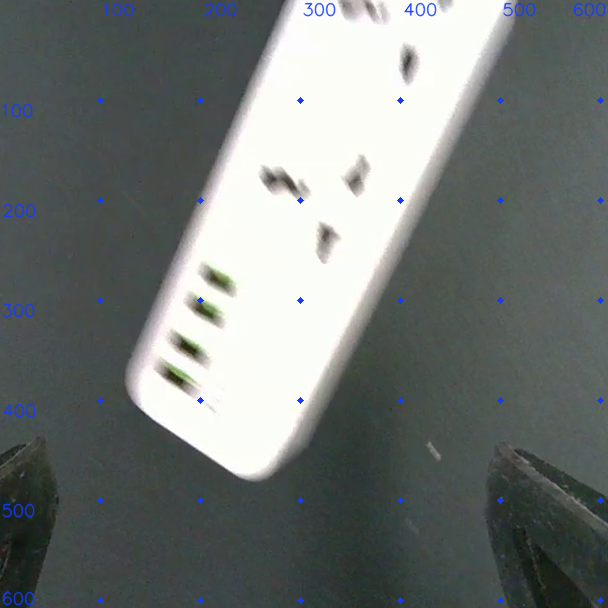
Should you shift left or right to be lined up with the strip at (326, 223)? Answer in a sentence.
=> In the photo, the strip at (326, 223) is found to the right of the gripper.
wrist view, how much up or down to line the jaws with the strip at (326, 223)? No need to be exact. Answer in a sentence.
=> According to the wrist camera, the strip at (326, 223) sits relative to the claw's center line at 3 cm up.
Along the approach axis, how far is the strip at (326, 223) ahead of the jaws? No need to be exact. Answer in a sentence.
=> Only counting the approach direction, the strip at (326, 223) is forward of the fingertip plane by 6 cm.
